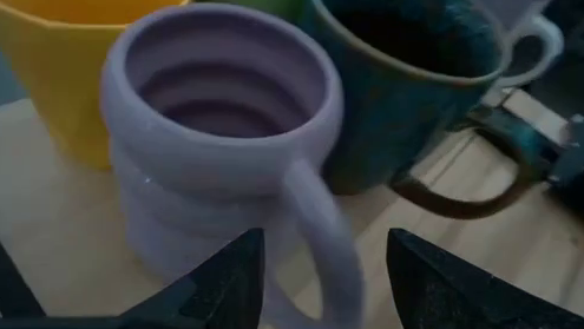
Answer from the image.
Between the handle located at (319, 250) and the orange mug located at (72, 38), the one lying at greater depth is the orange mug.
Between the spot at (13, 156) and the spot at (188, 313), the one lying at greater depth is the spot at (13, 156).
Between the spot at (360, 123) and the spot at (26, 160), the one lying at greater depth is the spot at (26, 160).
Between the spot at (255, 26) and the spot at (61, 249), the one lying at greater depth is the spot at (61, 249).
